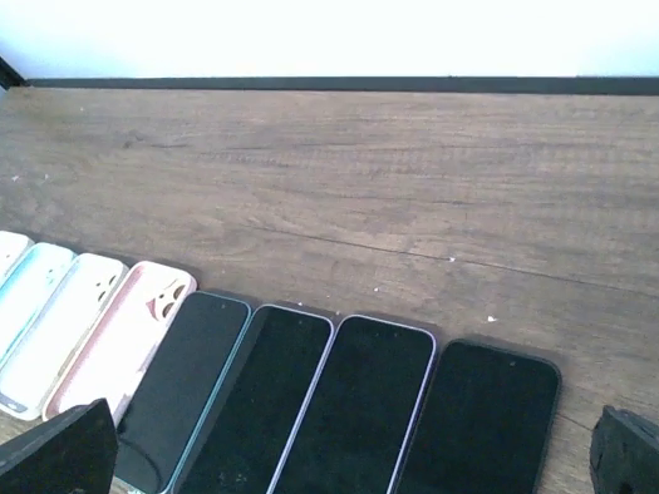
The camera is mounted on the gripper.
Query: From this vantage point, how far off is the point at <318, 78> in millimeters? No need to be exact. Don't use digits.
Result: five hundred forty-eight millimetres
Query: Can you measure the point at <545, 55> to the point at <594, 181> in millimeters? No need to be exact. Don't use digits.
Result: one hundred forty-one millimetres
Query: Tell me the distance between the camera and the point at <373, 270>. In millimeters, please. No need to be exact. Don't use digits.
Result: three hundred sixty-four millimetres
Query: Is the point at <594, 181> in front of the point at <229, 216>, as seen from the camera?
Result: yes
